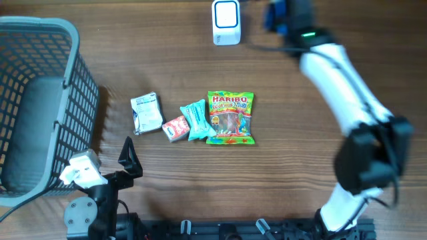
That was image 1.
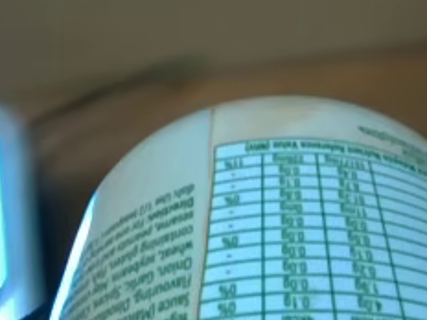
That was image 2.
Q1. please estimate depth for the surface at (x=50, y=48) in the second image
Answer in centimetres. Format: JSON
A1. {"estimate_cm": 35.8}

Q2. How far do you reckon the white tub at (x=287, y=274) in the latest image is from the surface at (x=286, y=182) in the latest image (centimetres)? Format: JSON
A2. {"estimate_cm": 1.4}

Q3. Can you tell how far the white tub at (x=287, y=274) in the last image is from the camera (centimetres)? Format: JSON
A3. {"estimate_cm": 6.3}

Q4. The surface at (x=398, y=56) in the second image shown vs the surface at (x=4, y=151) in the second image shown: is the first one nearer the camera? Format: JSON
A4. {"estimate": false}

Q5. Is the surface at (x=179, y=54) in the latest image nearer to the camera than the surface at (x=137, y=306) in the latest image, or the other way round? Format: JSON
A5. {"estimate": "surface at (x=137, y=306) in the latest image"}

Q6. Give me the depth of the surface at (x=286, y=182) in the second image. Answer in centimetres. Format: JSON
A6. {"estimate_cm": 7.4}

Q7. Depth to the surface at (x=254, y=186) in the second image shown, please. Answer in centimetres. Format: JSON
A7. {"estimate_cm": 7.4}

